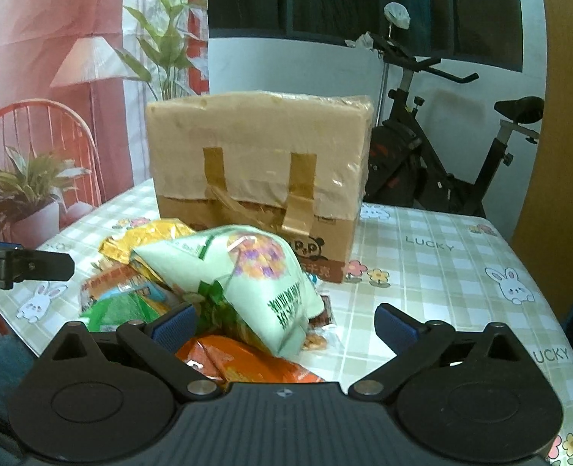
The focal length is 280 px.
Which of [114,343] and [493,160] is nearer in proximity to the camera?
[114,343]

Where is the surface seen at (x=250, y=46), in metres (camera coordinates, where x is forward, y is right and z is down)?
(1.141, -0.173, -0.891)

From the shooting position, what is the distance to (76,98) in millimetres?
471

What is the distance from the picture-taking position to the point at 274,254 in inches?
8.85

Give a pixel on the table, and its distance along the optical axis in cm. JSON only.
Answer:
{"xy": [439, 270], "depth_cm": 37.8}

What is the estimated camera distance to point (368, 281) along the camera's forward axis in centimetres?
36.4

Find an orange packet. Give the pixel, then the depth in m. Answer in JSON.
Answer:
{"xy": [241, 360], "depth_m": 0.183}

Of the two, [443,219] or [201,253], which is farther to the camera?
[443,219]

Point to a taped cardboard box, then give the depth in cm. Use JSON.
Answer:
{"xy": [257, 167], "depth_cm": 31.5}

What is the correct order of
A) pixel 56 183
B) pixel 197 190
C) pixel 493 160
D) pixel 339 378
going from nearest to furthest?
1. pixel 339 378
2. pixel 197 190
3. pixel 56 183
4. pixel 493 160

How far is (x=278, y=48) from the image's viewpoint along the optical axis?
1210 mm

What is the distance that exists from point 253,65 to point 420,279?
1.253 m

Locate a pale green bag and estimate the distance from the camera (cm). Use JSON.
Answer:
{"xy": [248, 277], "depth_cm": 20.1}

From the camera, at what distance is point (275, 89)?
4.267 ft

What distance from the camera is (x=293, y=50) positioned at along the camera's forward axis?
124.8 centimetres

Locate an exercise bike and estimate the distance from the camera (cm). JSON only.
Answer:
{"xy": [431, 164], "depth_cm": 118.0}

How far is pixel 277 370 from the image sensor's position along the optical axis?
180mm

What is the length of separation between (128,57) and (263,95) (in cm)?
59.7

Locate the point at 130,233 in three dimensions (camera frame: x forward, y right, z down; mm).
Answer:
(287, -176, 1)

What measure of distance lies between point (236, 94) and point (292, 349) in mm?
256

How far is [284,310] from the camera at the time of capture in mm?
194

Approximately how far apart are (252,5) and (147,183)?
121.4 centimetres
